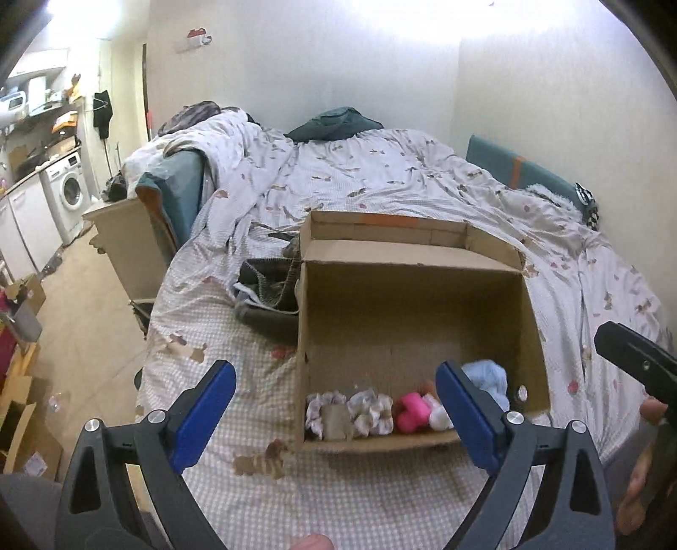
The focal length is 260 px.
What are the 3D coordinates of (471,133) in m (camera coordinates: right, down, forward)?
(0.899, -1.016, 1.326)

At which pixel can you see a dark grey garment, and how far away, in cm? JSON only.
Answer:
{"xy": [267, 296], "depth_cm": 39.2}

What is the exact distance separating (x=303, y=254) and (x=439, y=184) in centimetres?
92.5

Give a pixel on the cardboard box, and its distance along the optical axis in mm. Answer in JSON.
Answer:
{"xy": [531, 330], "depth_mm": 249}

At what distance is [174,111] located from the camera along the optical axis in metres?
1.102

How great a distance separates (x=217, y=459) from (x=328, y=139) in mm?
1473

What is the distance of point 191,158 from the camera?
19.91 inches

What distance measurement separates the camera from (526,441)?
50 mm

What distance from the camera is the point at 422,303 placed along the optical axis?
0.348 meters

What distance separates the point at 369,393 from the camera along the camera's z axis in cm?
28.6

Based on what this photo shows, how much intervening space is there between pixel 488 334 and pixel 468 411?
1.049ft

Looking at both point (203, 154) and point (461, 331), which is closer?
point (461, 331)

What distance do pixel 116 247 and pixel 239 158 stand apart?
0.535 metres

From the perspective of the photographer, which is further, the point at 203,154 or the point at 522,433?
the point at 203,154

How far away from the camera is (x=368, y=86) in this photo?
49.90 inches

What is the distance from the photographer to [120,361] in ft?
2.629

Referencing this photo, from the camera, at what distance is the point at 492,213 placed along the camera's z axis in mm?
725

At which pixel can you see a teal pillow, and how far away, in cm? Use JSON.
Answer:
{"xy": [334, 125], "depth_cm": 122.1}

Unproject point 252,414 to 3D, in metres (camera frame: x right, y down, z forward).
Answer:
(-0.096, 0.148, 0.268)

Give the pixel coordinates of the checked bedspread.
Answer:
(237,364)
